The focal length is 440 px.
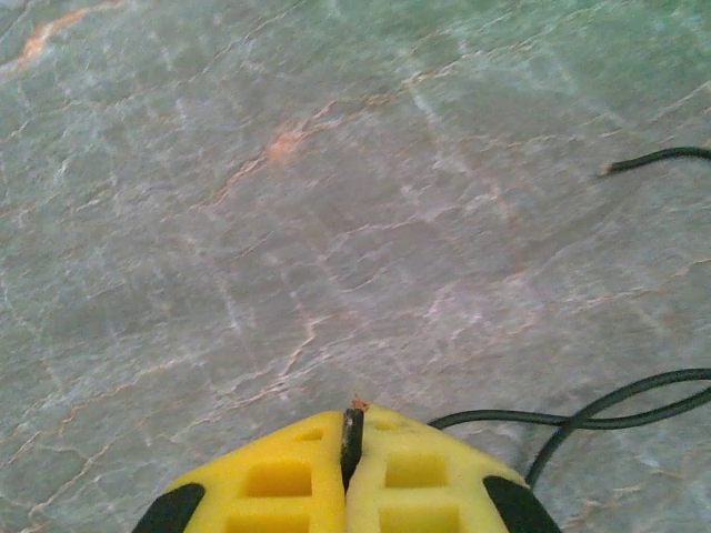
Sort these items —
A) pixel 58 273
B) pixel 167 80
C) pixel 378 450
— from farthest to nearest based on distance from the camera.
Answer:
1. pixel 167 80
2. pixel 58 273
3. pixel 378 450

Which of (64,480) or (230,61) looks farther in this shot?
(230,61)

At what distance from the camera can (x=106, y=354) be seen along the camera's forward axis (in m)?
0.139

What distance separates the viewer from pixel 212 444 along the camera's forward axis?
13.2 centimetres

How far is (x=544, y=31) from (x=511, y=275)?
0.127m

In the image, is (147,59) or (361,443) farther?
(147,59)

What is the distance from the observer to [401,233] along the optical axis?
161 millimetres

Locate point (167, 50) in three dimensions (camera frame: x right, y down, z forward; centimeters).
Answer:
(-7.7, -9.2, 18.3)

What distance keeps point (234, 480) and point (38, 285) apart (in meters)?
0.122

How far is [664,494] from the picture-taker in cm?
13.7

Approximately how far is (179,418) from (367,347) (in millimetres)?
63

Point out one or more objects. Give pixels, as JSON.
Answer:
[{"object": "thin black cable", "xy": [600, 419]}]

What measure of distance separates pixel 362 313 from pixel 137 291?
0.251 ft

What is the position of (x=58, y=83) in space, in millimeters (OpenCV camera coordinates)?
(-117, -74, 173)

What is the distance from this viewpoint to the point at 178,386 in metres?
0.137

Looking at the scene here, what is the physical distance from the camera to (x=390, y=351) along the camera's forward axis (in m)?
0.146

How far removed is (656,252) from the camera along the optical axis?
16.7 centimetres

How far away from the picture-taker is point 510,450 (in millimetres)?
138
